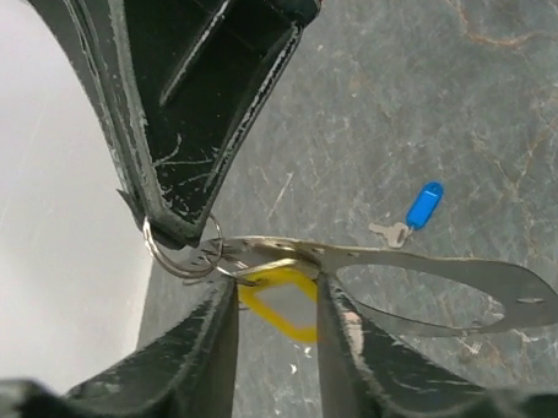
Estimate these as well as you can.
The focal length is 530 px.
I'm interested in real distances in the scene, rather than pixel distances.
Straight-line distance, the spot at pixel (133, 178) to the spot at pixel (9, 335): 700 millimeters.
The spot at pixel (9, 335) lies at roughly 725 millimeters from the camera.
Of the two, the spot at pixel (500, 221) and the spot at pixel (110, 332), the farther is the spot at pixel (110, 332).
